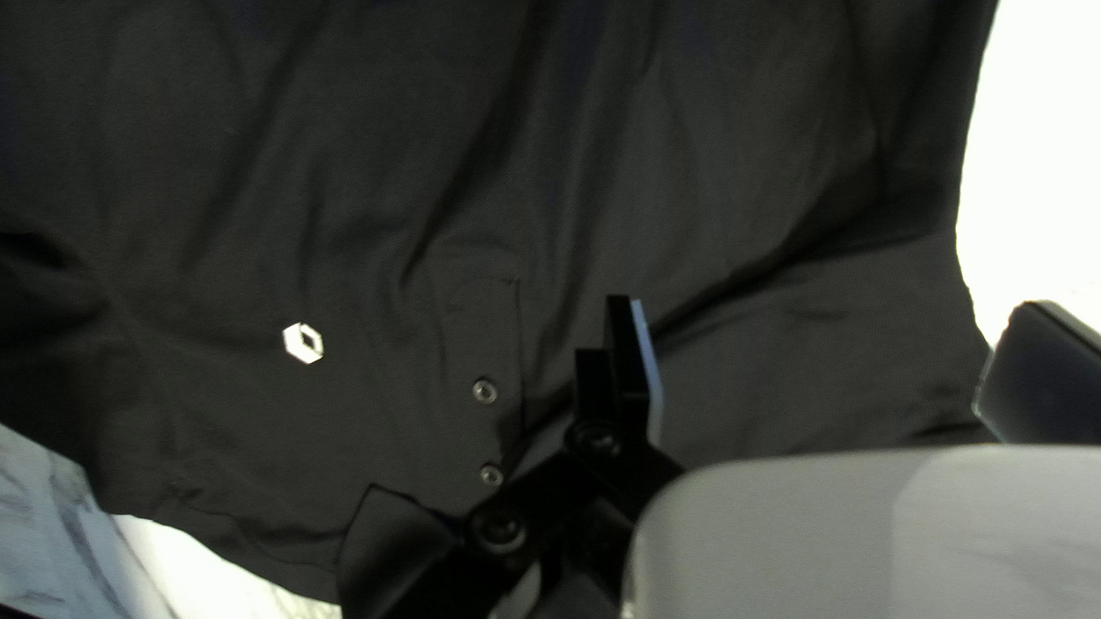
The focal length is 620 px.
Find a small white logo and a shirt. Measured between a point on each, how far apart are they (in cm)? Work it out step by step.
Small white logo: pixel (304, 344), depth ≈ 29.7 cm
Shirt: pixel (734, 150), depth ≈ 21.3 cm
Offset across the image ≈ 19.5 cm
Depth offset = 29.7 − 21.3 = 8.4 cm
Distance = √(offset across the image² + depth offset²) = √(19.5² + 8.4²) = 21.2 cm
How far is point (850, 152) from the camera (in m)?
0.207
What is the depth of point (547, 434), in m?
0.284
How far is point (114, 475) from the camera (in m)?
0.360
